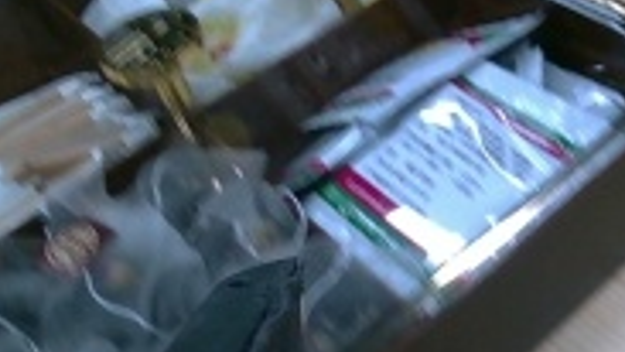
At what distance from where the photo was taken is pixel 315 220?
0.231 meters

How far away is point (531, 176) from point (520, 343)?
0.171 feet

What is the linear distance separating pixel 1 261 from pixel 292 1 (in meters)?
0.144

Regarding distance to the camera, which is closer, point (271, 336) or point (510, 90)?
point (271, 336)

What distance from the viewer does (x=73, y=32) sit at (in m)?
0.351

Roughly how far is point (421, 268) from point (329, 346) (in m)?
0.036

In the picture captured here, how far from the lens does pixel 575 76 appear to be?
26.3cm

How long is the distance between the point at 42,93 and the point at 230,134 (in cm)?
9.6

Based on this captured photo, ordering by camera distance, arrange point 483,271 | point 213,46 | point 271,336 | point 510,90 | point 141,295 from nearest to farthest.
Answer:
point 271,336 < point 483,271 < point 141,295 < point 510,90 < point 213,46

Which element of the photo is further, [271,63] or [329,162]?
[271,63]

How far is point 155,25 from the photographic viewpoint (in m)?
0.251

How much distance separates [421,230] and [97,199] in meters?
0.103

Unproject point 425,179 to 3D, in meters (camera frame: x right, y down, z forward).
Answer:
(0.035, 0.001, 0.225)

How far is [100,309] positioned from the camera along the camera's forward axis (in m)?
0.209

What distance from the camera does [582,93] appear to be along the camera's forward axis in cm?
25.8

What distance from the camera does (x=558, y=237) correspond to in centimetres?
20.0

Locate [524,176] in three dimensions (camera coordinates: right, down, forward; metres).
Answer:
(0.063, 0.000, 0.215)

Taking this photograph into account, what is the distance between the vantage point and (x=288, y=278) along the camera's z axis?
0.319ft

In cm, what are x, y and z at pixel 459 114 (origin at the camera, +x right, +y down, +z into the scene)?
(4.7, -2.0, 23.6)

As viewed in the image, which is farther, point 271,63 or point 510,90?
point 271,63

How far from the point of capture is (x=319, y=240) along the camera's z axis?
0.693 feet

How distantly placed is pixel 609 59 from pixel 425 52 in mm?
67

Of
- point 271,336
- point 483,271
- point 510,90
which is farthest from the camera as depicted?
point 510,90
